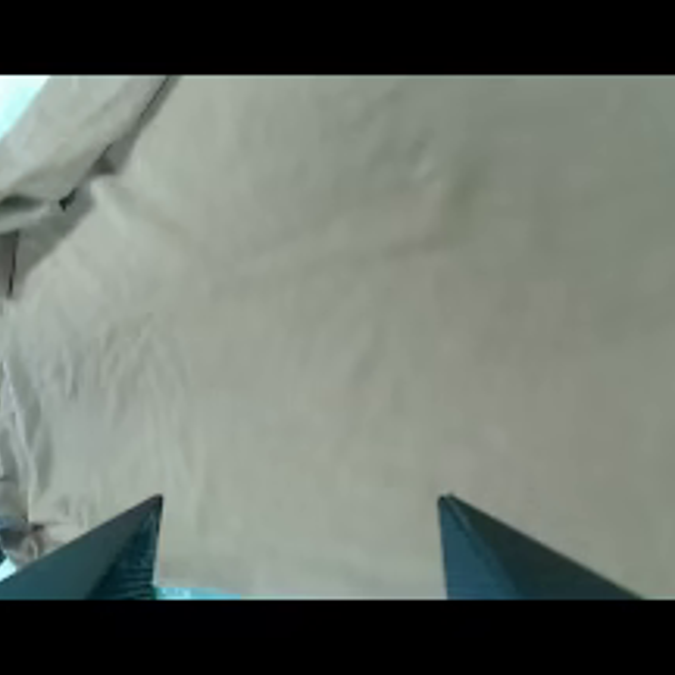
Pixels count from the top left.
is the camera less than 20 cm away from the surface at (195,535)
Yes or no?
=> no
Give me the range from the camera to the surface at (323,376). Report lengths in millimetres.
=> 341 mm
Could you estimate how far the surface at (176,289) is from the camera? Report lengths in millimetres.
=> 420 mm
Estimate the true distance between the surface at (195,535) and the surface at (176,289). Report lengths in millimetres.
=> 152 mm
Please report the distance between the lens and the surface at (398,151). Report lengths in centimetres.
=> 29.4 cm
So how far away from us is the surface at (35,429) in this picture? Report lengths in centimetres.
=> 58.6 cm
